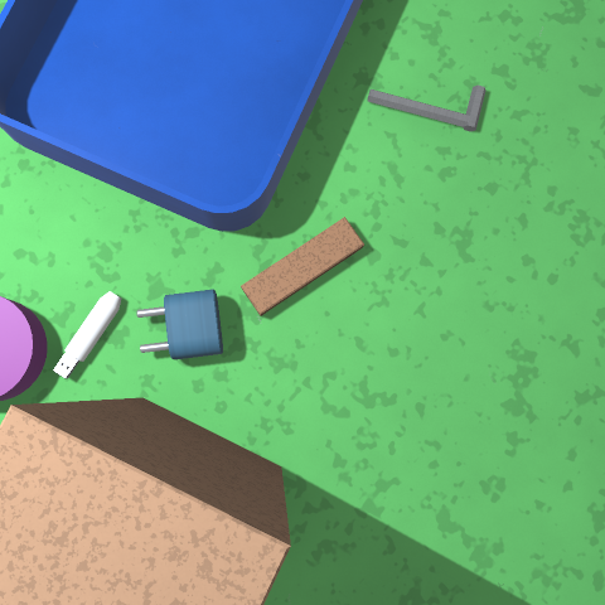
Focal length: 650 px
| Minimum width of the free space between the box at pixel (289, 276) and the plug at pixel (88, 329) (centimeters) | 6.6 cm |
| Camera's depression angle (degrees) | 82 deg |
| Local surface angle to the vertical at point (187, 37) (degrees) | 90 deg |
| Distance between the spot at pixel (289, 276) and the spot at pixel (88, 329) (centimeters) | 11.2 cm |
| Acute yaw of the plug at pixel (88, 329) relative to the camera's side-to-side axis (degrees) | 58 deg |
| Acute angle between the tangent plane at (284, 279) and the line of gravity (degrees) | 90 deg |
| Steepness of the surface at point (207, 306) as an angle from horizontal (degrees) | 2 deg |
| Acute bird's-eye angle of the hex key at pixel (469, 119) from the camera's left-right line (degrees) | 15 deg |
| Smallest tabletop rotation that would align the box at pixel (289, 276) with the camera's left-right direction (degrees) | 34 deg |
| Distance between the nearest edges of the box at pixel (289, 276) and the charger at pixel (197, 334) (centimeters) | 1.4 cm |
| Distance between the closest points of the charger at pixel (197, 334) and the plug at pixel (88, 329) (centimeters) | 1.2 cm |
